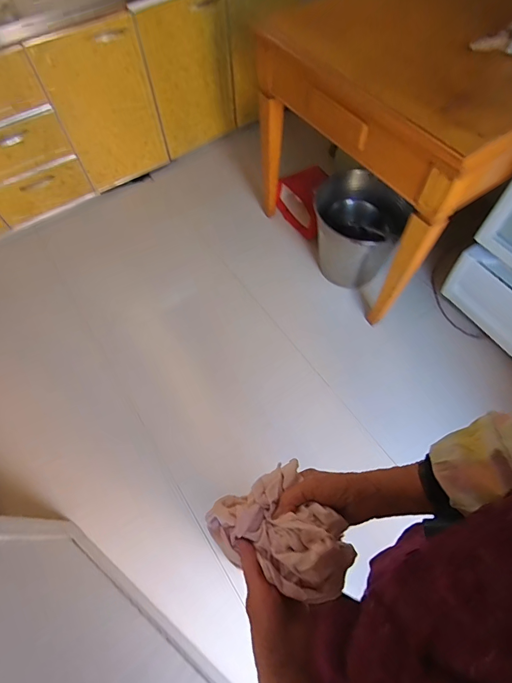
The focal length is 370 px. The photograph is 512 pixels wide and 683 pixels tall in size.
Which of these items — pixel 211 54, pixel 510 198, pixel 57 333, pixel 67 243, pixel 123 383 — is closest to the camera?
pixel 510 198

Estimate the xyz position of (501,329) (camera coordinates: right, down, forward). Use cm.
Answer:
(85.2, -4.0, 127.3)

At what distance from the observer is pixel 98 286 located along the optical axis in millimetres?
1622

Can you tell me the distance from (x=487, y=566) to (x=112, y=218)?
2.217 m

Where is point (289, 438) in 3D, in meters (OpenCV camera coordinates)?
(0.120, 0.349, 1.327)

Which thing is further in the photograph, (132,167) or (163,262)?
(132,167)

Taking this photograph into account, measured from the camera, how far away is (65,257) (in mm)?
1976

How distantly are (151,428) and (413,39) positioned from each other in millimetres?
1458

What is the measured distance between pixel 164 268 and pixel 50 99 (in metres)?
0.811

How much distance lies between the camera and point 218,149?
1888mm

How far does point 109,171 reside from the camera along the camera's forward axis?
1.861 m

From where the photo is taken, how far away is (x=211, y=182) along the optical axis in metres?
2.013

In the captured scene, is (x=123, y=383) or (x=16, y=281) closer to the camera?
(x=123, y=383)

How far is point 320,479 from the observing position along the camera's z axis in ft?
1.380

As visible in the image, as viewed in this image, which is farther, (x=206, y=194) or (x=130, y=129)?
(x=206, y=194)

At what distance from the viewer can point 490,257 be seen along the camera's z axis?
1.174m

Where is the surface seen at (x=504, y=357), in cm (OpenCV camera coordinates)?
(89.5, 5.8, 132.2)

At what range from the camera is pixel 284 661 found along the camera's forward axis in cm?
34.2

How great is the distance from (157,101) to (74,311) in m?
1.067

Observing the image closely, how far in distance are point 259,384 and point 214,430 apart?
232mm

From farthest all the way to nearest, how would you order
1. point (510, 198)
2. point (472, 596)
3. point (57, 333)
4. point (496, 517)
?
point (57, 333)
point (510, 198)
point (496, 517)
point (472, 596)

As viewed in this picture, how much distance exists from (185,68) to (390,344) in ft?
5.289

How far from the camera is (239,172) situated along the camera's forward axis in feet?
6.308
